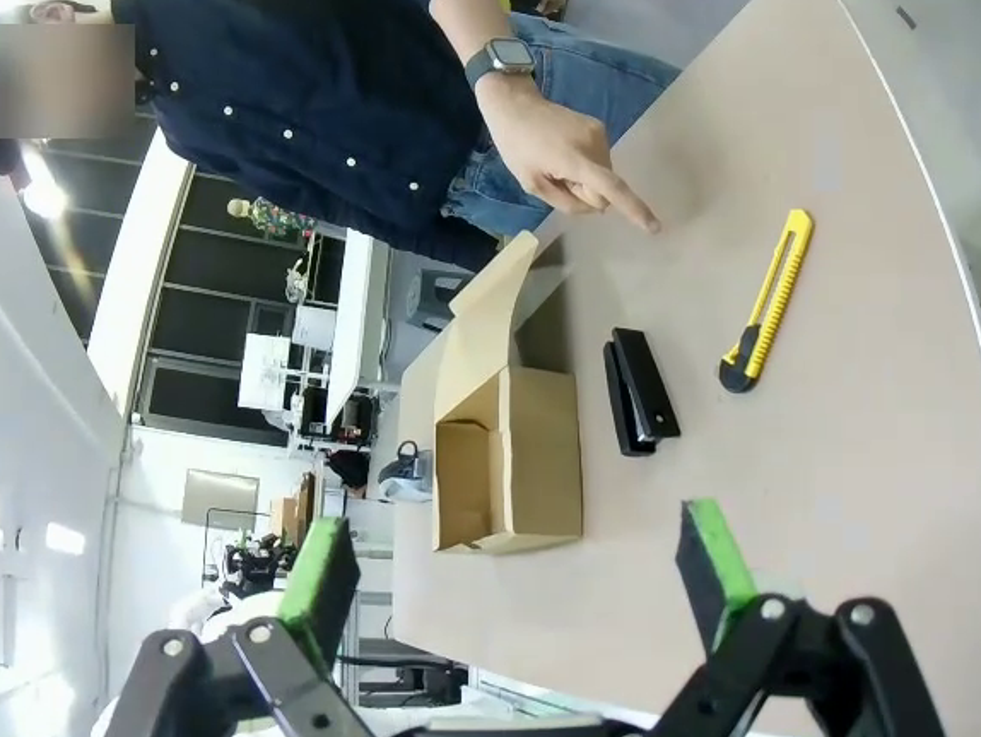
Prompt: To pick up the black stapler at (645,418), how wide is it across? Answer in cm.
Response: 5.0

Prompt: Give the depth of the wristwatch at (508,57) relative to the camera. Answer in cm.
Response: 50.0

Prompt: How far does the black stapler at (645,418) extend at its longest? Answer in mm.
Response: 117

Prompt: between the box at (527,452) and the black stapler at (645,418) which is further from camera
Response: box

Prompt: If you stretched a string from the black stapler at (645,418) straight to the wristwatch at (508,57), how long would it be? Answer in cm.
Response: 33.6

